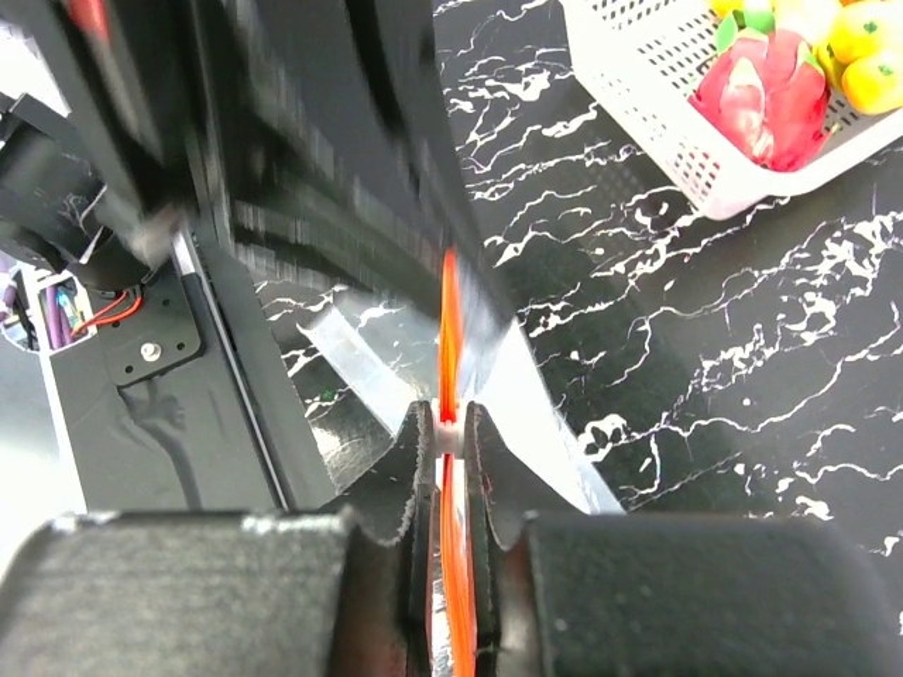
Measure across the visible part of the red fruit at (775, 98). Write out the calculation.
Physical size ≈ 9.5 cm
Edges: (725, 51), (823, 143)
Apparent size = √((823 − 725)² + (143 − 51)²) = 134 px
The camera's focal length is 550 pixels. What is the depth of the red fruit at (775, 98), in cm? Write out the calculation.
Distance from the camera = focal length × physical size ÷ apparent size = 550 × 9.5 ÷ 134 = 39.0 cm
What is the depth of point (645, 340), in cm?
41.1
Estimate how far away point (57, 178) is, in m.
0.313
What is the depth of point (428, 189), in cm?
12.8
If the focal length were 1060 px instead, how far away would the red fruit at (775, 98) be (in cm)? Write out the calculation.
Distance from the camera = focal length × physical size ÷ apparent size = 1060 × 9.5 ÷ 134 = 75.1 cm
